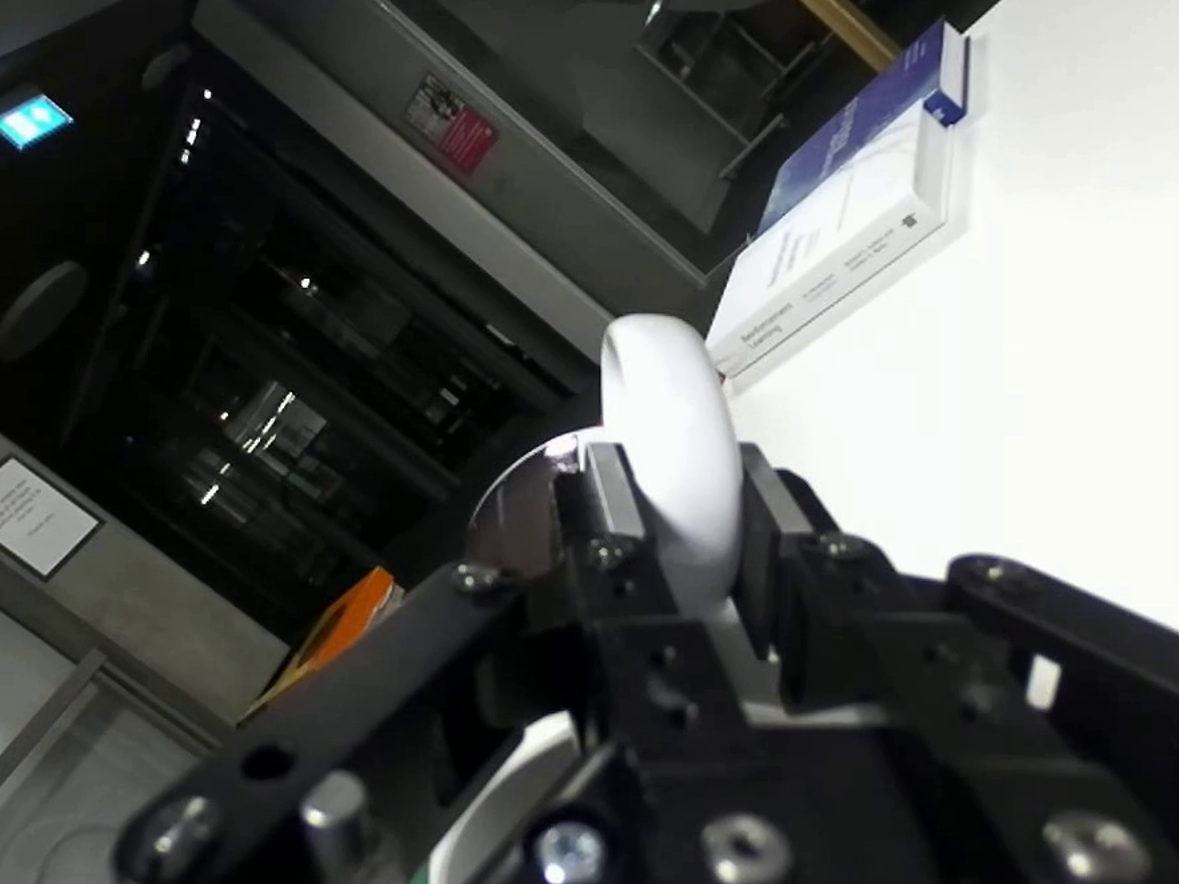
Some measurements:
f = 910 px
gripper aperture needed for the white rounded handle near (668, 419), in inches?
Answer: Roughly 0.7 inches.
